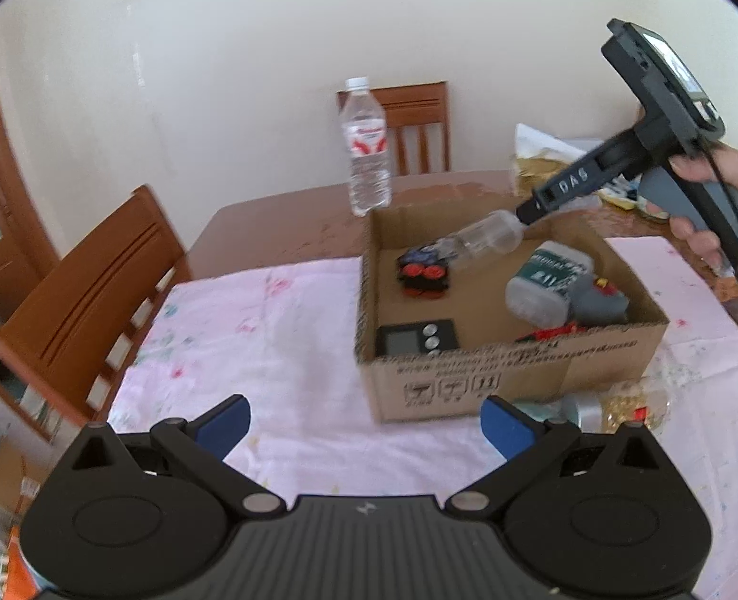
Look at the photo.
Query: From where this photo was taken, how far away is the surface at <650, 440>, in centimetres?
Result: 6.7 cm from the camera.
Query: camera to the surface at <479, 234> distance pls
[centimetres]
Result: Around 36.5 cm.
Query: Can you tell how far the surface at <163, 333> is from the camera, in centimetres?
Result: It's roughly 38.9 cm from the lens.
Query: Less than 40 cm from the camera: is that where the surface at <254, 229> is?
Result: no
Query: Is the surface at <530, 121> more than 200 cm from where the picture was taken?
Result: no
